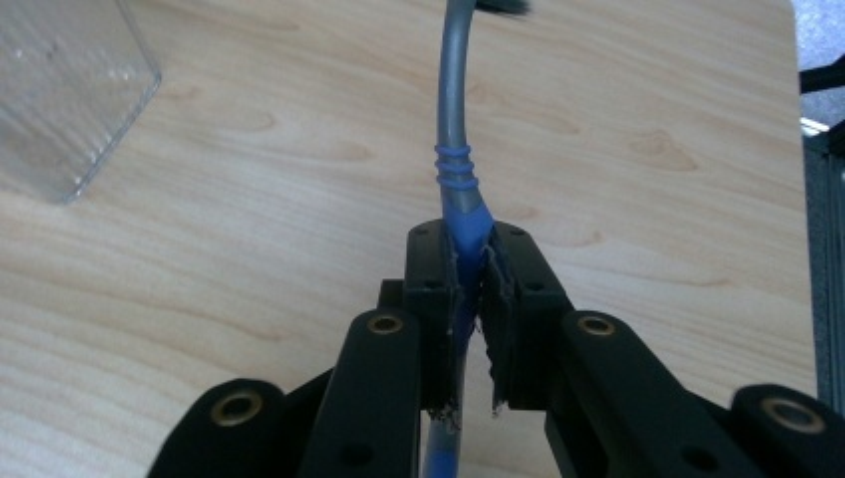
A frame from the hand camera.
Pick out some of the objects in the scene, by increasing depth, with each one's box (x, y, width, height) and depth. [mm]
black object: [149, 221, 696, 257]; 66 mm
clear plastic container: [0, 0, 161, 203]; 163 mm

